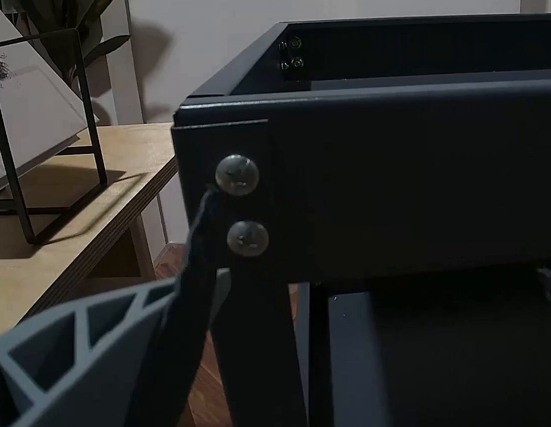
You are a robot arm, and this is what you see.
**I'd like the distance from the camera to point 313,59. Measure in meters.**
about 0.456 meters

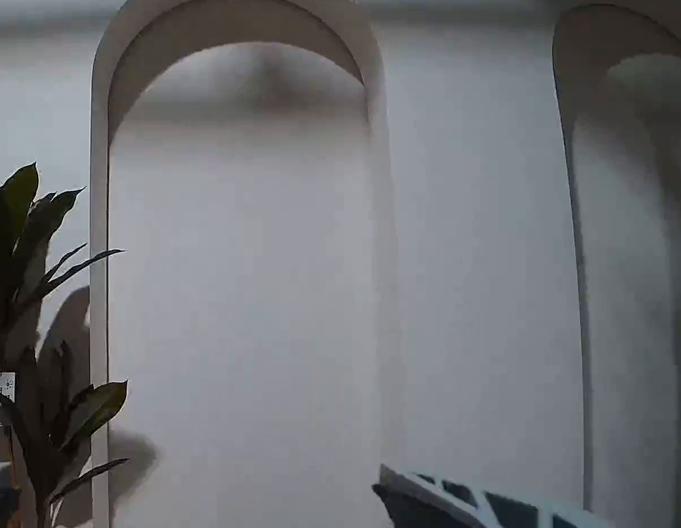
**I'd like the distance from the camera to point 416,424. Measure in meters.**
about 1.443 meters

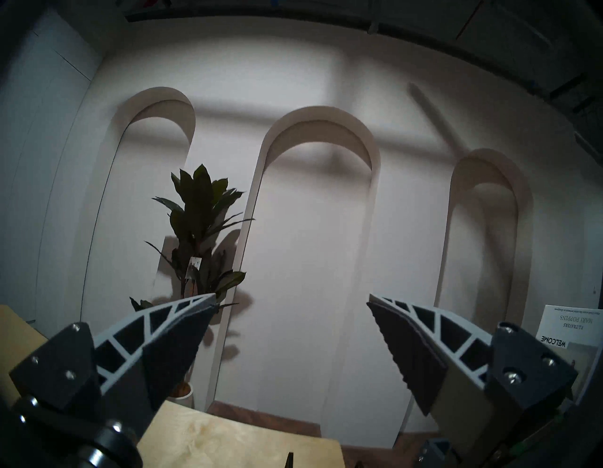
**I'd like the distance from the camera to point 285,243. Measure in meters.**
about 1.623 meters

